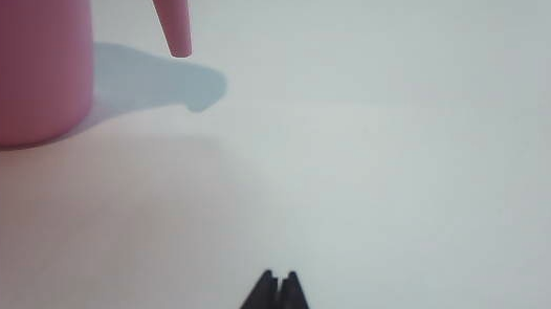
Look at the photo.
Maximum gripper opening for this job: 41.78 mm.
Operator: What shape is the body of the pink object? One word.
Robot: Cylindrical
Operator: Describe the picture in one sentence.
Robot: A pink object with a rounded body and a tapered, spout-like part casts a shadow on a plain white surface, with dark gripper tips at the bottom edge.
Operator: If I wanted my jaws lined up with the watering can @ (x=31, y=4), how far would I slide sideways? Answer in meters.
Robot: left by 0.152
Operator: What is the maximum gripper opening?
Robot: 41.78 mm
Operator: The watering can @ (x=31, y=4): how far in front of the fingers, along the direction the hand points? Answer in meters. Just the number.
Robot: 0.181
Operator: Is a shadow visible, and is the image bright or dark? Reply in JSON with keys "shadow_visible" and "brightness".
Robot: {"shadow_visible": true, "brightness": "bright"}
